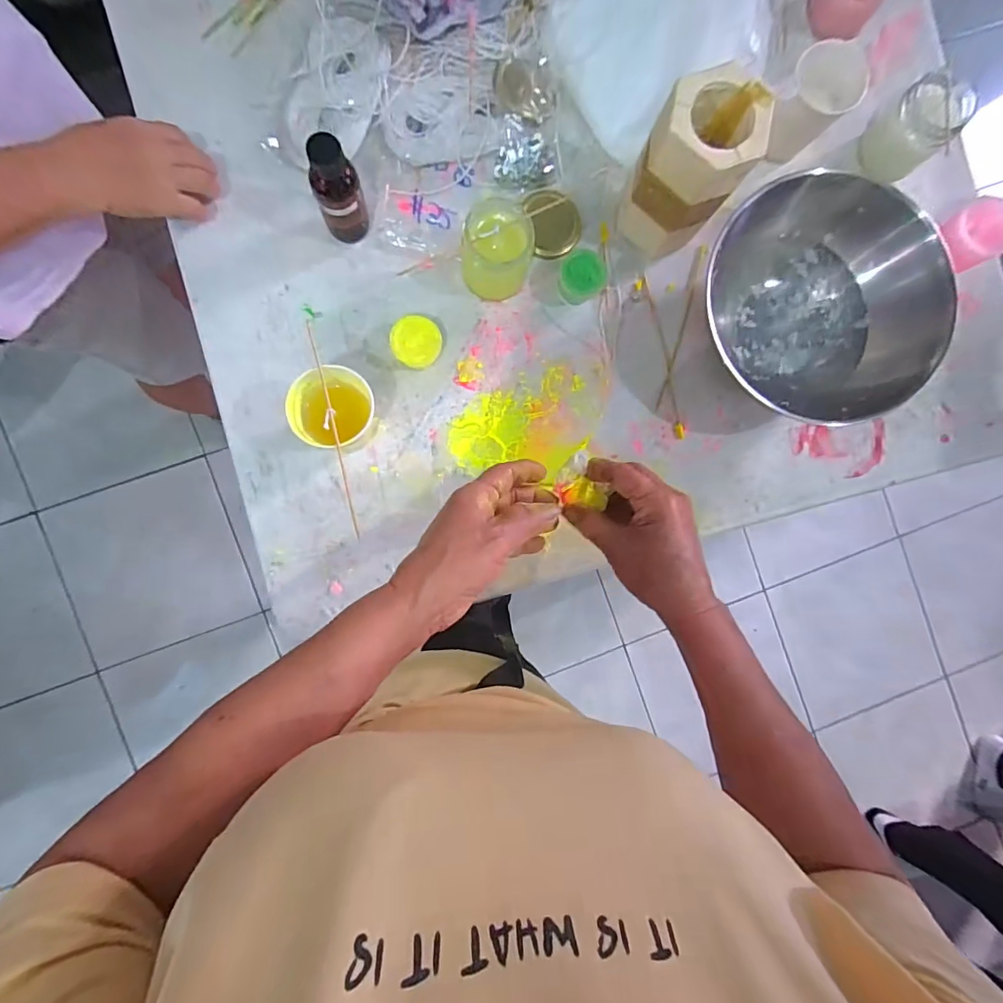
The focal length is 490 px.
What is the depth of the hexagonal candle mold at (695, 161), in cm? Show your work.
Edge pixels: (755, 80), (619, 233)
True size ≈ 19.7 cm
Apparent size = √((755 - 619)² + (233 - 80)²) = 205 px
Depth = focal length · true size / apparent size = 490 · 19.7 / 205 = 47.1 cm
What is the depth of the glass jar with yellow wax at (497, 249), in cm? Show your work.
Edge pixels: (498, 197), (498, 302)
True size ≈ 10.6 cm
Apparent size = 302 - 197 = 105 px
Depth = focal length · true size / apparent size = 490 · 10.6 / 105 = 49.5 cm
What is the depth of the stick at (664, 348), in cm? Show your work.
Edge pixels: (647, 281), (674, 434)
True size ≈ 17.3 cm
Apparent size = √((674 - 647)² + (434 - 281)²) = 155 px
Depth = focal length · true size / apparent size = 490 · 17.3 / 155 = 54.7 cm
